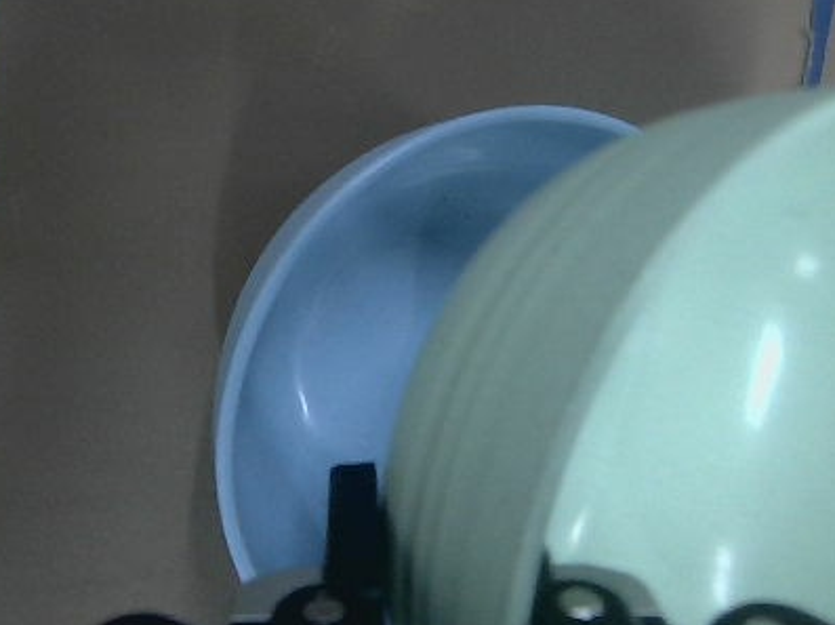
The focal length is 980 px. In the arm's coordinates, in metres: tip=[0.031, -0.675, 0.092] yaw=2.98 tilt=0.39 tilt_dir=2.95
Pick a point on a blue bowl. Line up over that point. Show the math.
Blue bowl: at (343, 384)
Spot straight below the gripper: (283, 386)
Gap right in the image ≈ 0.018 m
Gap up in the image ≈ -0.004 m
Image right, in the arm's axes = (cos(yaw), sin(yaw)) = (cos(2.98), sin(2.98)) = (-0.987, 0.161)
Image up, in the arm's axes = (-sin(yaw), cos(yaw)) = (-0.161, -0.987)
Move = gap right * image right + gap up * image up = 0.018 * (-0.987, 0.161) + (-0.004) * (-0.161, -0.987) = (-0.017, 0.007) m
New position = tip + move = (0.031, -0.675) + (-0.017, 0.007) = (0.014, -0.668) m
Length of the move = sqrt((-0.017)^2 + 0.007^2) = 0.018 m
Lined up before the move (within 0.02 m)? 0.018 < 0.02, so yes
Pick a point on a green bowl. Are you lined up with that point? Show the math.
Green bowl: at (722, 384)
Spot straight below the gripper: (283, 386)
Gap right in the image ≈ 0.088 m
Gap up in the image ≈ 0.003 m
Image right, in the arm's axes = (cos(yaw), sin(yaw)) = (cos(2.98), sin(2.98)) = (-0.987, 0.161)
Image up, in the arm's axes = (-sin(yaw), cos(yaw)) = (-0.161, -0.987)
Move = gap right * image right + gap up * image up = 0.088 * (-0.987, 0.161) + 0.003 * (-0.161, -0.987) = (-0.087, 0.011) m
New position = tip + move = (0.031, -0.675) + (-0.087, 0.011) = (-0.056, -0.664) m
Length of the move = sqrt((-0.087)^2 + 0.011^2) = 0.088 m
Lined up (within 0.02 m)? 0.088 >= 0.02, so no
